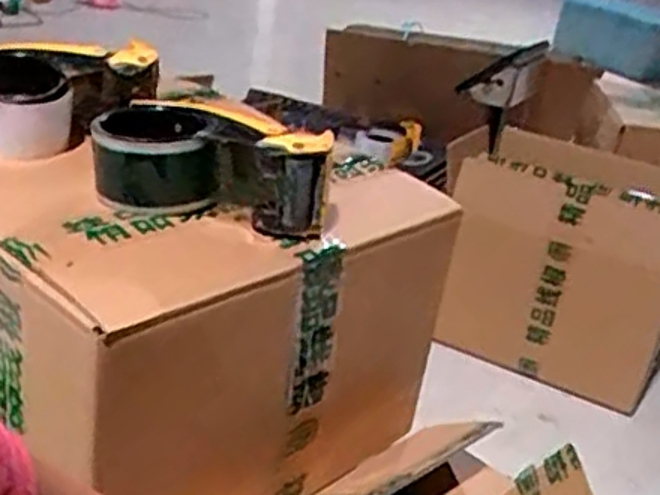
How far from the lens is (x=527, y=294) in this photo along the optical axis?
133.8cm

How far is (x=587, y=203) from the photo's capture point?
4.112ft

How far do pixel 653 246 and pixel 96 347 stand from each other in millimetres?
959

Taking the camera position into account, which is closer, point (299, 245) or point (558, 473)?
point (299, 245)

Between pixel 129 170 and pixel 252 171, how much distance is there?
85mm

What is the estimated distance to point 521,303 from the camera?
1349 mm

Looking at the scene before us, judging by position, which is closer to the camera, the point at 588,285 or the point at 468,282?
the point at 588,285

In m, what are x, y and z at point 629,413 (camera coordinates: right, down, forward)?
(0.451, 0.250, 1.301)

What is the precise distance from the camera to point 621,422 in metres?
1.284

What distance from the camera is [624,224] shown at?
1256 mm

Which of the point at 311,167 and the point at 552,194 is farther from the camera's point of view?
the point at 552,194

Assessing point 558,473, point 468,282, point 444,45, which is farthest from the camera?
point 444,45

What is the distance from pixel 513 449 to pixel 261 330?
0.838m

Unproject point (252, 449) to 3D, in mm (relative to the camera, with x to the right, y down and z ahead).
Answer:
(-54, 141, 594)

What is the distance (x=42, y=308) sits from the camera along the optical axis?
0.499 m

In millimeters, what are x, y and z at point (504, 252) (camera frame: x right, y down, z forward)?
(277, 8, 1362)

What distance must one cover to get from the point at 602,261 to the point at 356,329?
54.4 cm

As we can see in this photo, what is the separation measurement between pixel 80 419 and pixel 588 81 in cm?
172.2

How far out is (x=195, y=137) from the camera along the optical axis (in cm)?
58.7

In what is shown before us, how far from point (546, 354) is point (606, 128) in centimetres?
50.3

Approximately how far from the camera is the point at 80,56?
69.8 centimetres

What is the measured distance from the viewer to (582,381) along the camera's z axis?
1.308 m

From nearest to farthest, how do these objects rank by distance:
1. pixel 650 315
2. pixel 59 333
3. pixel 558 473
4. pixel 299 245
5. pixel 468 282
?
pixel 59 333 → pixel 299 245 → pixel 558 473 → pixel 650 315 → pixel 468 282
